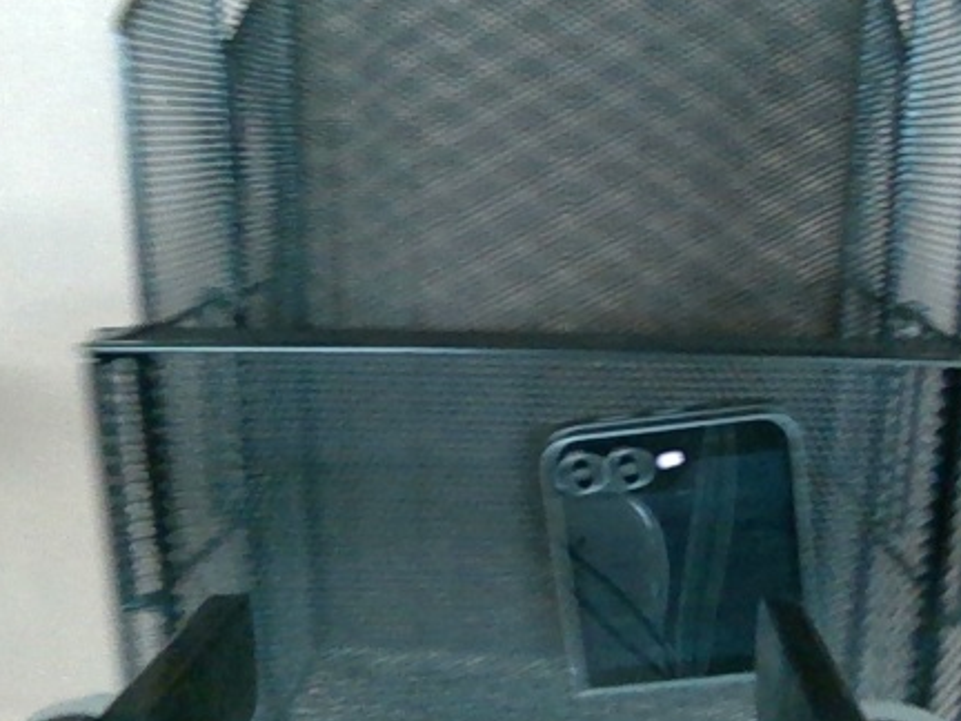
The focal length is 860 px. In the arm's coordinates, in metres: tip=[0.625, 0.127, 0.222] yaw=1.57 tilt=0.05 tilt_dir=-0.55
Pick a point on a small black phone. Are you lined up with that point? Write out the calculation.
Small black phone: pixel (677, 515)
Where the gripper would land: (538, 465)
Gap right in the picture ≈ 0.040 m
Gap up in the picture ≈ -0.014 m
Picture right, in the arm's axes = (cos(yaw), sin(yaw)) = (cos(1.57), sin(1.57)) = (0.001, 1.000)
Picture up, in the arm's axes = (-sin(yaw), cos(yaw)) = (-1.000, 0.001)
Move = gap right × picture right + gap up × picture up = 0.040 × (0.001, 1.000) + (-0.014) × (-1.000, 0.001) = (0.014, 0.040) m
Target = tip + move = (0.625, 0.127) + (0.014, 0.040) = (0.639, 0.167) m
Length of the move = √(0.014² + 0.040²) = 0.042 m
Lined up (within 0.02 m)? 0.042 ≥ 0.02, so no
